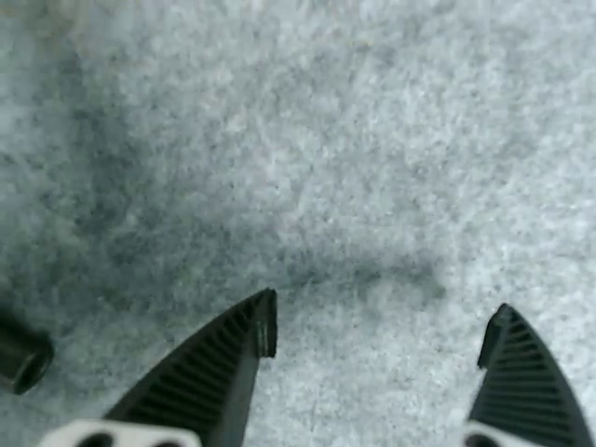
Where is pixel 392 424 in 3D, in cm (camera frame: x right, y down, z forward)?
(2.8, 6.6, 14.0)

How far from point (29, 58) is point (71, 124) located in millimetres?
26

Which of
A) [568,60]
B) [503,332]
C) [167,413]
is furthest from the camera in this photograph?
[568,60]

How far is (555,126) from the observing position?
0.13m

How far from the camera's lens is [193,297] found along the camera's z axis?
0.453 feet

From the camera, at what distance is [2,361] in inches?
5.34

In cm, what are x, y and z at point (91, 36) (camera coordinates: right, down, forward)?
(-6.9, -5.9, 13.4)

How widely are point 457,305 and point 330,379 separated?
48mm

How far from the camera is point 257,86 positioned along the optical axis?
130mm

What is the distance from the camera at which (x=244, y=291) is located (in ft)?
0.45

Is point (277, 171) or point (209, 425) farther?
point (277, 171)

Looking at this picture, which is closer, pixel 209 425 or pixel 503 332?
pixel 209 425

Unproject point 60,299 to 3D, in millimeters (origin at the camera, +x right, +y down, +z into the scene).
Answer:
(-83, 25, 142)

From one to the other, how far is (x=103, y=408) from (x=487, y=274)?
0.443ft

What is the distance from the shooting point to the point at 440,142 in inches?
5.06

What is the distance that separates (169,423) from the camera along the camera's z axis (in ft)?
0.26

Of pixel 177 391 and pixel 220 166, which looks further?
pixel 220 166

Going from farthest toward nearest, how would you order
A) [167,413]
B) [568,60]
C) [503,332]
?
[568,60]
[503,332]
[167,413]

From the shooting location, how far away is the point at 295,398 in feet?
0.46

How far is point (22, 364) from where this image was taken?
0.14 meters

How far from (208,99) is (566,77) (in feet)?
0.35

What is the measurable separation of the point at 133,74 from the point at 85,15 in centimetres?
2.4

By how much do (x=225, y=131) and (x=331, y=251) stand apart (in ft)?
0.17
